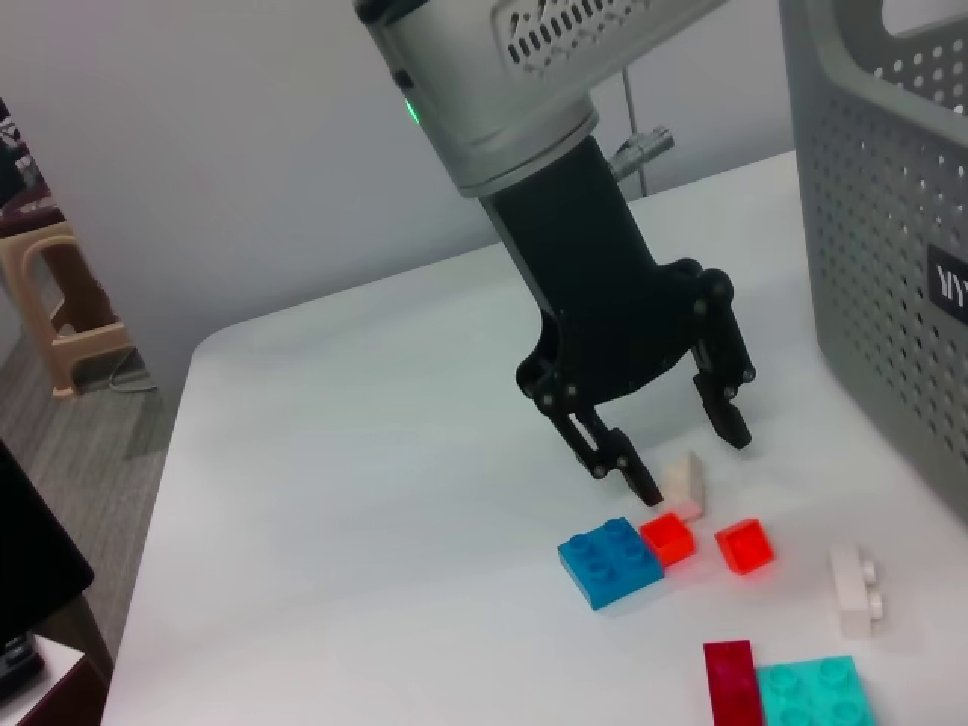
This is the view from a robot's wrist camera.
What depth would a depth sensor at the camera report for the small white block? 0.39 m.
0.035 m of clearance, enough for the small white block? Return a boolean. True
